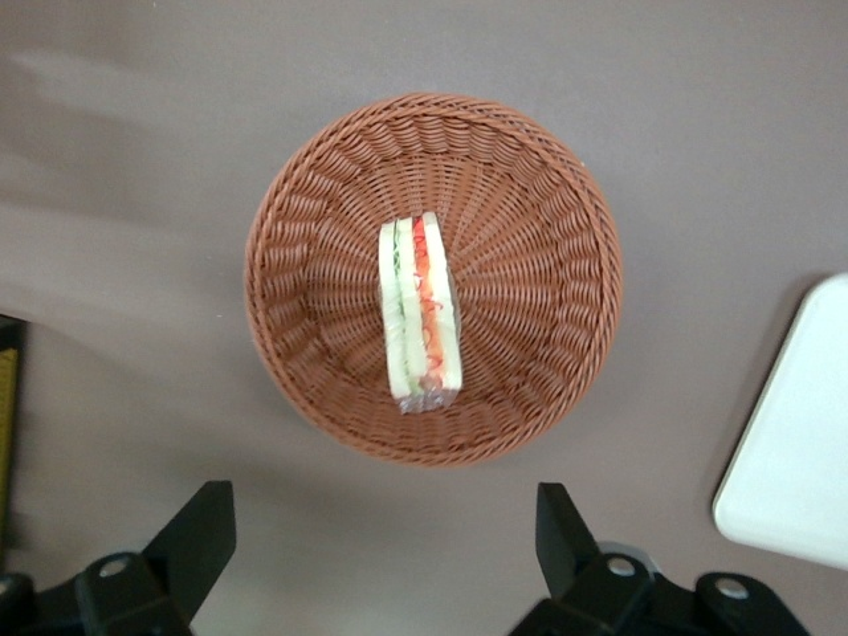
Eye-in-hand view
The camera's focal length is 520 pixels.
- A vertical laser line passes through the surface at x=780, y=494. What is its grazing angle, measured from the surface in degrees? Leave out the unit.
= 89
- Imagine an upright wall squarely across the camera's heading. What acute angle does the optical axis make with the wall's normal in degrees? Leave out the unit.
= 77
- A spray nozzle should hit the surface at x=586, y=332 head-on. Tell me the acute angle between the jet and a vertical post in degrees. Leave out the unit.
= 66
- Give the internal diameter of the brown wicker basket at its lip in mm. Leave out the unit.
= 275
